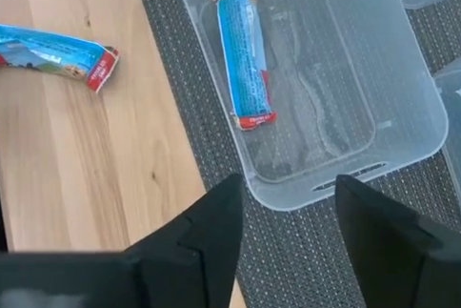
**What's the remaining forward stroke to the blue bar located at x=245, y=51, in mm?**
153

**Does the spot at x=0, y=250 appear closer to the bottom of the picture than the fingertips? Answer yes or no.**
Yes

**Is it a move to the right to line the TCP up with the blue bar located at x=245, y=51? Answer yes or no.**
No

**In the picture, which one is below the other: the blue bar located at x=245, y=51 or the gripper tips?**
The gripper tips

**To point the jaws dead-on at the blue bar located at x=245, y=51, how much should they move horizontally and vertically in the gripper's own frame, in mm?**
24 left, 38 up

